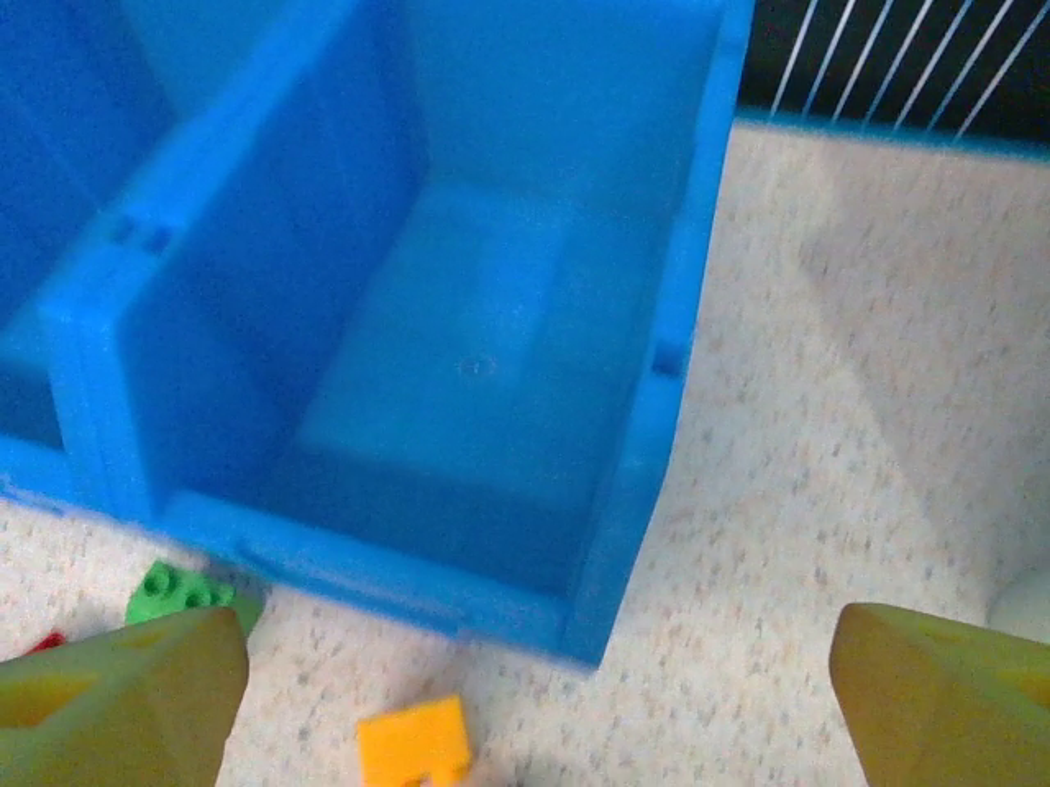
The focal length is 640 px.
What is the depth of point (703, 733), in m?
0.217
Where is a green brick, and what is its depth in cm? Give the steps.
Pixel: (169, 589)
Edges: (137, 591), (261, 605)
Size in pixels = √((261 - 137)² + (605 - 591)²) = 125 px
Real size ≈ 4.0 cm
Depth = focal length · real size / size in pixels = 640 · 4.0 / 125 = 20.5 cm
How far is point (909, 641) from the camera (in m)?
0.076
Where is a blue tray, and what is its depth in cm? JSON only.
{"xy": [369, 335], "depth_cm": 29.1}
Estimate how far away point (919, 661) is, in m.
0.074
